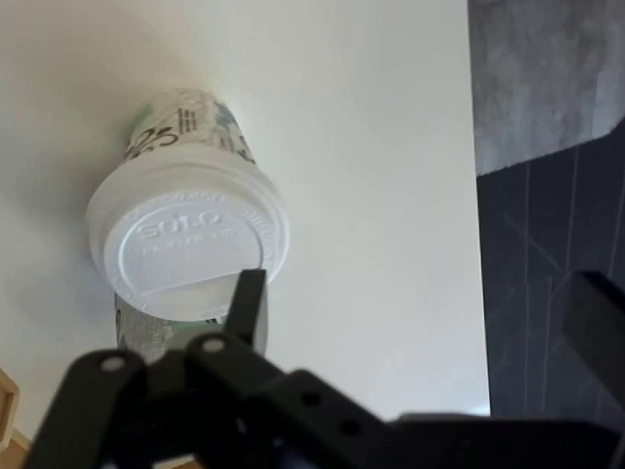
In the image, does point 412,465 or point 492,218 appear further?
point 492,218

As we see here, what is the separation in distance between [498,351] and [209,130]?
1940 millimetres

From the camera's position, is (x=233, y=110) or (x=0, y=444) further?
(x=0, y=444)

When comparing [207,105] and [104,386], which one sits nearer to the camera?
[104,386]

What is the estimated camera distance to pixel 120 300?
337mm

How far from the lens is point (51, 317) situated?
414mm

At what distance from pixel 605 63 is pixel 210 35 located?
1.37m

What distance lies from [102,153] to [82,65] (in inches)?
2.19

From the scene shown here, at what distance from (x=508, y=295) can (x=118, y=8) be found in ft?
5.70

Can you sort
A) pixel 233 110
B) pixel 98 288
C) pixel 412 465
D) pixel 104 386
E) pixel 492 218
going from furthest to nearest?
pixel 492 218
pixel 98 288
pixel 233 110
pixel 104 386
pixel 412 465

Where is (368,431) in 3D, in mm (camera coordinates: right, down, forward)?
(8, 29, 84)

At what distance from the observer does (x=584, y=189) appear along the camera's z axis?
1617 mm

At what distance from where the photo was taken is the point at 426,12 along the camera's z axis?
32.7 cm

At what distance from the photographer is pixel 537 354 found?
2.08 metres

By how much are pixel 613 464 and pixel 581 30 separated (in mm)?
1469

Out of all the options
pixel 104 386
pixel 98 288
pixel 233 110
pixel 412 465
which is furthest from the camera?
pixel 98 288

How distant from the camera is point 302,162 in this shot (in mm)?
372

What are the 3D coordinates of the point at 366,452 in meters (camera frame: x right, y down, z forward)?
(0.008, 0.030, 0.078)

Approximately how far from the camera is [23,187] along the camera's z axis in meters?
0.34

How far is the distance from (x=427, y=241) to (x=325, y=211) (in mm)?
91

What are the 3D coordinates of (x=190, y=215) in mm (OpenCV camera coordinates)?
(-50, -8, 227)

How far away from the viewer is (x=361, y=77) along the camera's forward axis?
1.125 ft

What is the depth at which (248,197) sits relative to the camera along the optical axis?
0.24 metres
